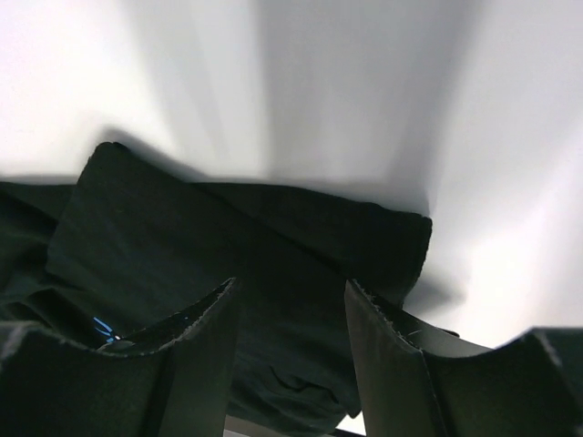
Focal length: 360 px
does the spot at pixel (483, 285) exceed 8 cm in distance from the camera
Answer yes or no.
Yes
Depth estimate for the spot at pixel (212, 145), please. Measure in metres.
0.142
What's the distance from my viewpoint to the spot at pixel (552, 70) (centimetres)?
9.2
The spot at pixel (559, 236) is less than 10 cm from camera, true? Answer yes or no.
No
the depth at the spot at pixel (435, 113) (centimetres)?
10.8
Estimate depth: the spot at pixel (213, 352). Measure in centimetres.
10.0
